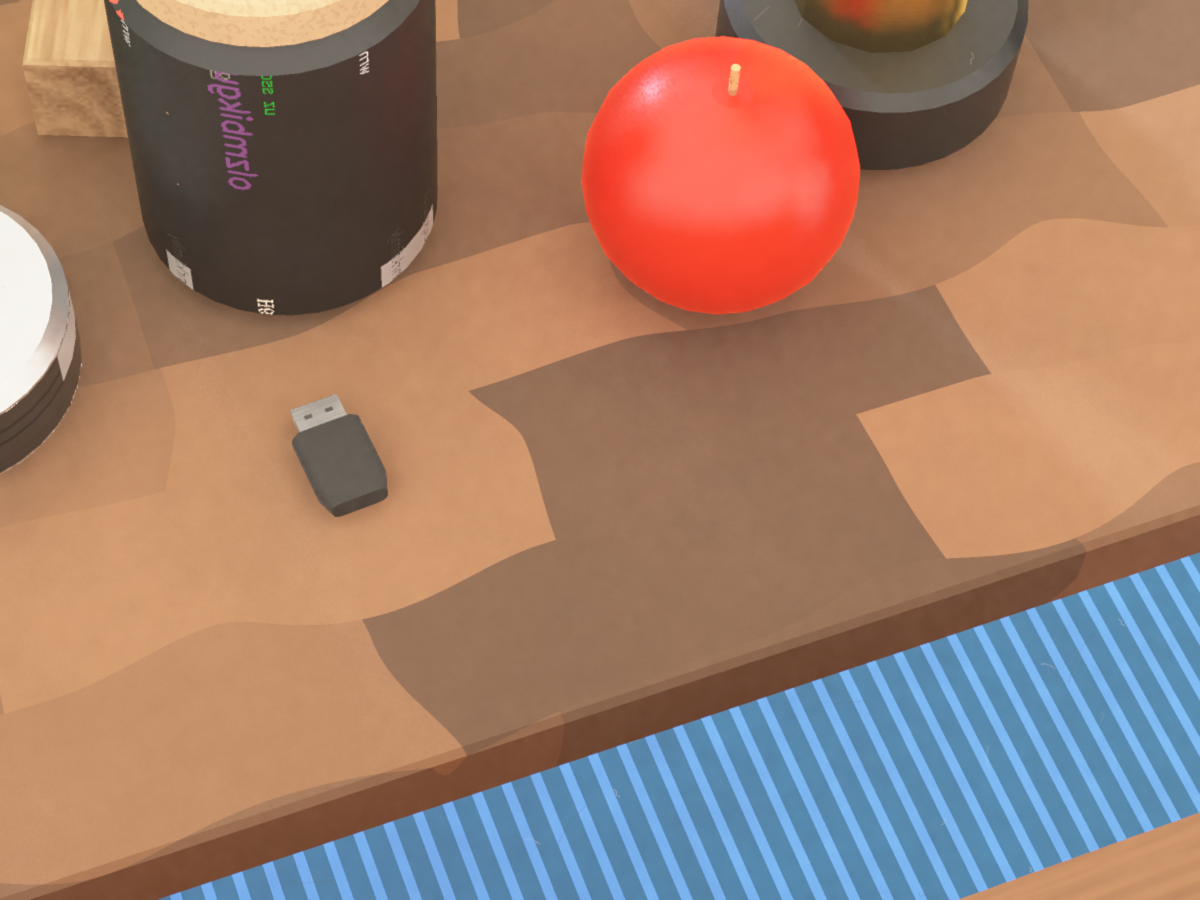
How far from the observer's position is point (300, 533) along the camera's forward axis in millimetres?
676

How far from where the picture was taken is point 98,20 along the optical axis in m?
0.73

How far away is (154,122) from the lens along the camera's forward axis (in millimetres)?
653

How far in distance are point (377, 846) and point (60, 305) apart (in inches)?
37.28

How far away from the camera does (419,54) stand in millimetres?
652

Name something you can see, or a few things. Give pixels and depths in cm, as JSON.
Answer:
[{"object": "plug", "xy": [338, 457], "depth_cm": 68.0}]

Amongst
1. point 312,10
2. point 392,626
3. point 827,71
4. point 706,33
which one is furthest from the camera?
point 706,33

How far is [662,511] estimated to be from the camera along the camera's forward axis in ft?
2.25

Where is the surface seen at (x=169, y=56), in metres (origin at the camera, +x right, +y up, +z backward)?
(-0.109, 0.100, -0.622)

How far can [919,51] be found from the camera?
73.5 cm

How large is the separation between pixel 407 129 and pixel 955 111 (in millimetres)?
172

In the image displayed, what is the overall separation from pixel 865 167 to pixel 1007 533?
0.13 metres

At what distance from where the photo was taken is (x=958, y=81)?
0.73 meters

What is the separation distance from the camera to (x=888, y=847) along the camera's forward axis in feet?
5.22

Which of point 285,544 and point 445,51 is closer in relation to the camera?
point 285,544

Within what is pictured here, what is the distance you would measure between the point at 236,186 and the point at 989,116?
0.24 m

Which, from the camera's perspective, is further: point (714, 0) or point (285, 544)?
point (714, 0)

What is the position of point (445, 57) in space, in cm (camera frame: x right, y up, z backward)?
(-4.8, 12.3, -77.0)
